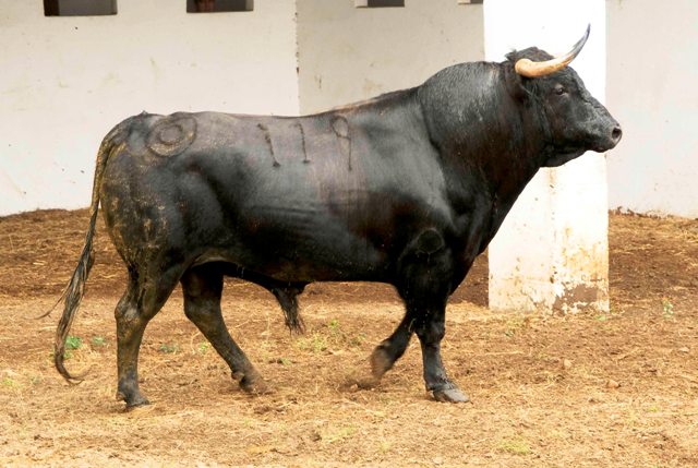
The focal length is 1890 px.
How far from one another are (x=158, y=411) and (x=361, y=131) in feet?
5.87

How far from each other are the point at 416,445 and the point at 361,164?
1.72 metres

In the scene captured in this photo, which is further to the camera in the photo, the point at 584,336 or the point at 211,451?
the point at 584,336

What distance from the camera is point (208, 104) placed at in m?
17.8

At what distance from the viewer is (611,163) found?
17591 mm

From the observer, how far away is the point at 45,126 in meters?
17.3

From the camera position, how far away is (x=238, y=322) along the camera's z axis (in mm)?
12782

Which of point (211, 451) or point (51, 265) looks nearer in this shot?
point (211, 451)

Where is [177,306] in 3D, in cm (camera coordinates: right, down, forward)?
(-124, 52, 1364)

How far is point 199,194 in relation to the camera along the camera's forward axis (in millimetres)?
9350

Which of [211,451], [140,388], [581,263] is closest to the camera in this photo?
[211,451]

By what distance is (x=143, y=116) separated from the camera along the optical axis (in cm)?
964

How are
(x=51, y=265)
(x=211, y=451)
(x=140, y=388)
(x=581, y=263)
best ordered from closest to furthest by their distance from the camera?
(x=211, y=451) < (x=140, y=388) < (x=581, y=263) < (x=51, y=265)

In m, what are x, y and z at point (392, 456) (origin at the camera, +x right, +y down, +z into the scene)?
(0.19, 0.99, 8.43)

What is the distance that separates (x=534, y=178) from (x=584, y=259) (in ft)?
2.12

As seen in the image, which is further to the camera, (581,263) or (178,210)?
(581,263)

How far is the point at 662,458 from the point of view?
8.36 m

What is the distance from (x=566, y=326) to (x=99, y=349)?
3032mm

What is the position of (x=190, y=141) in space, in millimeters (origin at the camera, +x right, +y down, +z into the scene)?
(-792, -463, 9428)

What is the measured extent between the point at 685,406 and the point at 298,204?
7.27 ft

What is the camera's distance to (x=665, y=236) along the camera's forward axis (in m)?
16.3

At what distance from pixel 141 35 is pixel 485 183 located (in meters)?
8.21

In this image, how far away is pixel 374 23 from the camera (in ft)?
60.2
